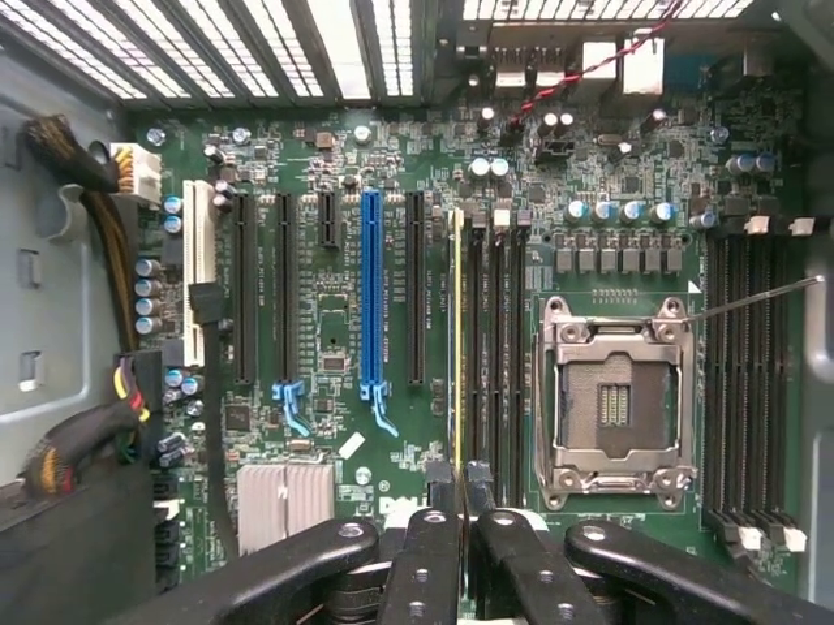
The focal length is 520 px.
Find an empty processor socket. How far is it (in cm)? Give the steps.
Pixel: (617, 404)
Endpoints: (614, 317), (615, 493)
Size in pixels = sqrt((615 - 614)**2 + (493 - 317)**2) = 176 px
True size ~ 8.4 cm
Depth = focal length * true size / size in pixels = 520 * 8.4 / 176 = 24.8 cm
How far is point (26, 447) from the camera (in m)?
0.190
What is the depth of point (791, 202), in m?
0.246
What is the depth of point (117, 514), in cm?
20.3
